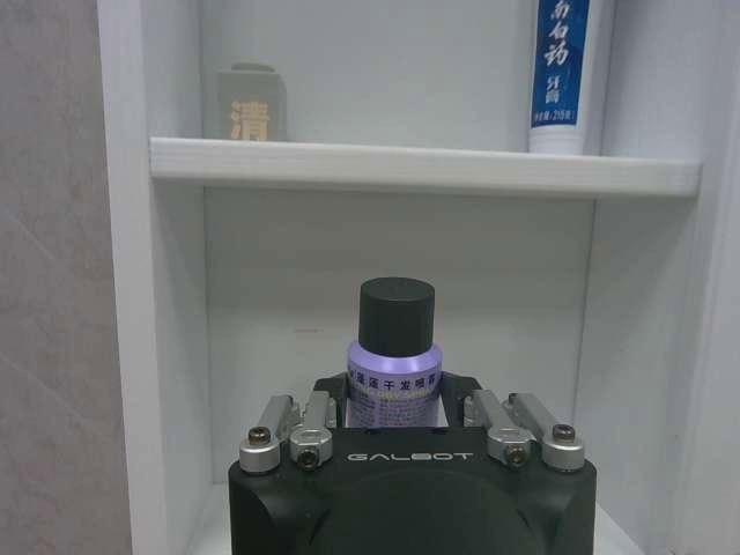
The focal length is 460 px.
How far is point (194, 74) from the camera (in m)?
0.246
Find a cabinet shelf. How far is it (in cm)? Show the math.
Position in the image: (416, 169)
Edges: (151, 159), (697, 182)
Apparent size = sqrt((697 - 151)^2 + (182 - 159)^2) = 546 px
Actual size ≈ 24.7 cm
Depth = focal length * actual size / apparent size = 460 * 24.7 / 546 = 20.8 cm
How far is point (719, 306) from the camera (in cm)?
21.5
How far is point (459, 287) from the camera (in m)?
0.308
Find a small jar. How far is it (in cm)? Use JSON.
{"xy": [249, 104], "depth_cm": 22.4}
